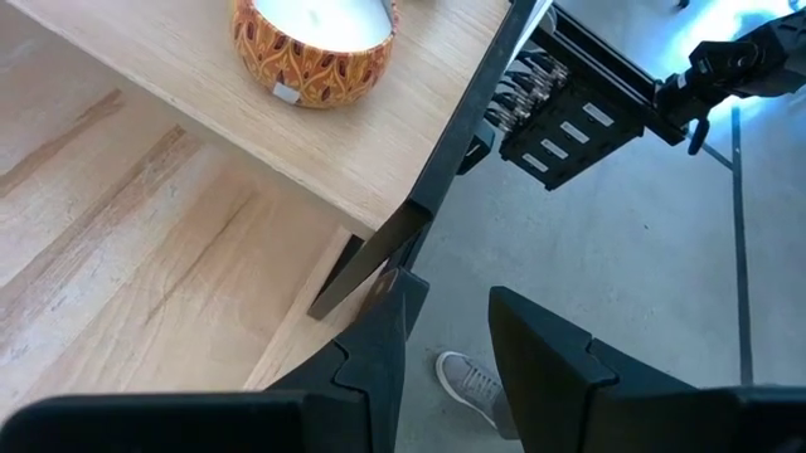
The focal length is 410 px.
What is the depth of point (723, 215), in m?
2.180
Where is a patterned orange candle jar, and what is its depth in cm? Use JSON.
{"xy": [312, 49], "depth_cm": 13.9}
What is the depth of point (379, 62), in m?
0.158
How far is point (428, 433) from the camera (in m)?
1.137
